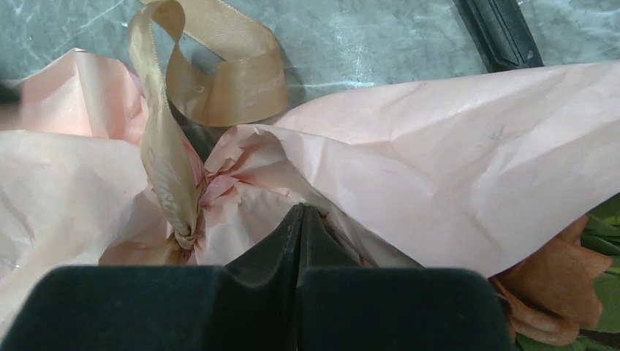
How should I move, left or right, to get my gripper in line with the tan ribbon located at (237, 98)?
left
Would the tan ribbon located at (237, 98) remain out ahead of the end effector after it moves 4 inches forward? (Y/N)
N
